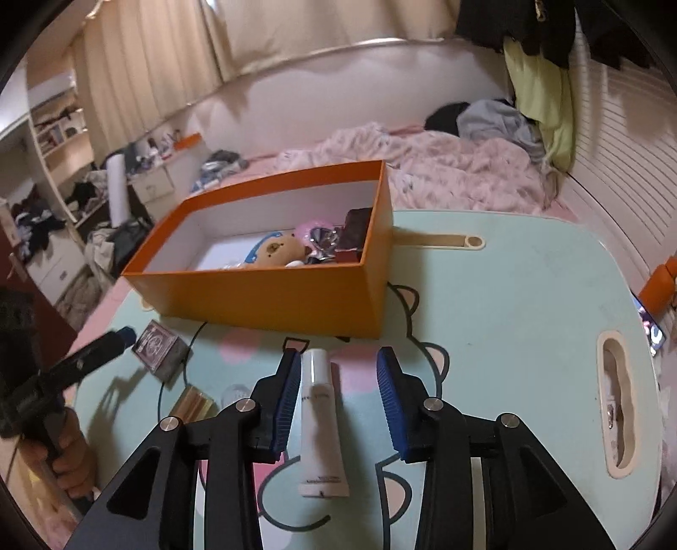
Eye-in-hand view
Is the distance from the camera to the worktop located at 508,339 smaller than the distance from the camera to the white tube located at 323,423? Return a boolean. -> false
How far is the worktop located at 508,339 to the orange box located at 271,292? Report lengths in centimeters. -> 15.3 cm
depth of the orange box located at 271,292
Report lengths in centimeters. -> 14.8 cm
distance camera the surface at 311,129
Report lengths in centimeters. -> 128.4 cm
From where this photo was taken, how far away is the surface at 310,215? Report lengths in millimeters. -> 254 mm
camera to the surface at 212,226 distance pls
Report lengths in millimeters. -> 294 mm
